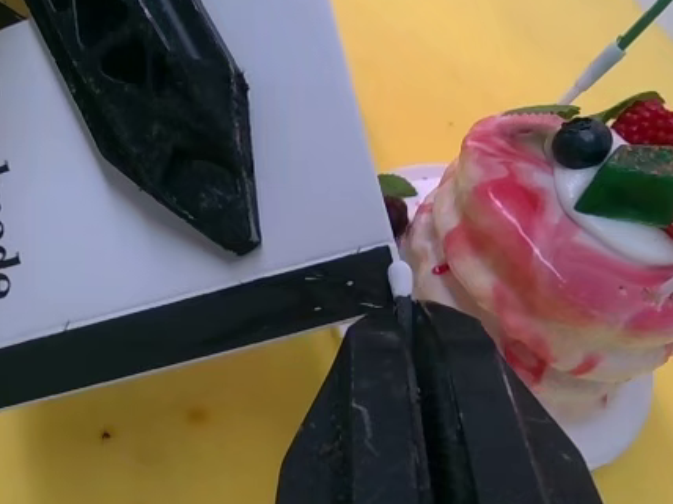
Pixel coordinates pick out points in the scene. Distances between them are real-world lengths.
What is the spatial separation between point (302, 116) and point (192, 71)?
0.021 m

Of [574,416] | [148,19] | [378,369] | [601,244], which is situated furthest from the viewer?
[574,416]

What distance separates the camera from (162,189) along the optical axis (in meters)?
0.109

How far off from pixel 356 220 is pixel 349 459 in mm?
53

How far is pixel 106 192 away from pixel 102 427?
3.35 inches

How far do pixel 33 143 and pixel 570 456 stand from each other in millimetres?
109

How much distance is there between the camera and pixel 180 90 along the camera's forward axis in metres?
0.106

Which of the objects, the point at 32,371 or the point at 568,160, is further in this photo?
the point at 568,160

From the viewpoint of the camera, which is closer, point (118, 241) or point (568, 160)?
point (118, 241)

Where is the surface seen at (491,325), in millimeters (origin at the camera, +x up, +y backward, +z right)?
(-22, -184, 47)

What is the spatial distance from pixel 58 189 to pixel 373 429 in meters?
0.082

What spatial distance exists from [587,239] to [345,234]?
0.284ft

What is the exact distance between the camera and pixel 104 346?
0.110 metres

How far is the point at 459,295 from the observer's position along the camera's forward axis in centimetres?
19.1

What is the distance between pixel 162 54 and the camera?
0.105m

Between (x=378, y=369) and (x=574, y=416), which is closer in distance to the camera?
(x=378, y=369)

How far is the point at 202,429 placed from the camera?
7.02 inches

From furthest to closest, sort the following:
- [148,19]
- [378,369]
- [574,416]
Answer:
[574,416] → [148,19] → [378,369]

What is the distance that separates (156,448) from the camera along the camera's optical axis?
173mm

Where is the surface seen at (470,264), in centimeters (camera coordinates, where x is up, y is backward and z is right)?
(-0.4, -18.2, 4.0)

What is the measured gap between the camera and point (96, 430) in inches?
6.72

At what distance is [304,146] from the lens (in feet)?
0.367

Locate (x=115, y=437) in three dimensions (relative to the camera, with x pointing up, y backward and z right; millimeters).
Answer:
(-52, -171, -61)
